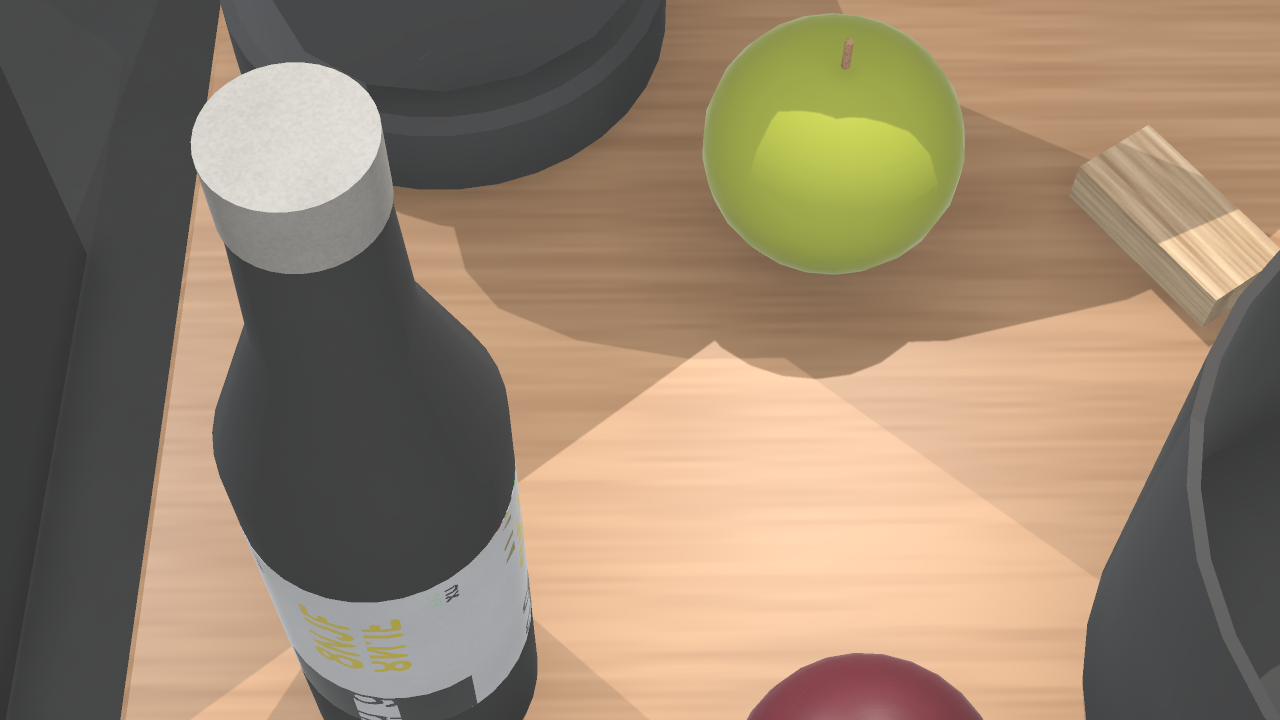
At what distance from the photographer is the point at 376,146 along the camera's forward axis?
280mm

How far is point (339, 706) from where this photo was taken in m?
0.430

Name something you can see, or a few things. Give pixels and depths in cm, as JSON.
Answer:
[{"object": "bottle", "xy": [360, 418], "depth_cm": 32.4}]

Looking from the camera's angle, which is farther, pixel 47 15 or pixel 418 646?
pixel 47 15

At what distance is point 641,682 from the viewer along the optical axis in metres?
0.478

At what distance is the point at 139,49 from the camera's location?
1585mm

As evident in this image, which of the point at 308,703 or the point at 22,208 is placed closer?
the point at 308,703

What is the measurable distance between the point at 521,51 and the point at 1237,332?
0.224 m

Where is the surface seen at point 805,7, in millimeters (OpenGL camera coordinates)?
(56, 119, -602)

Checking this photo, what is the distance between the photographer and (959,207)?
0.559m

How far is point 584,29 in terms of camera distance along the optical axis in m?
0.527

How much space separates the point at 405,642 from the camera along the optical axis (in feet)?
1.265

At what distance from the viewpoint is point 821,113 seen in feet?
1.611

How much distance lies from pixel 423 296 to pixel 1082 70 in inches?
12.87

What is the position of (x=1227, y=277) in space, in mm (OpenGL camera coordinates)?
(174, 24, -529)

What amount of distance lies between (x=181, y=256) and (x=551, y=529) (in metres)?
1.041

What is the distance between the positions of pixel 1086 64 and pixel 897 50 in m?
0.115
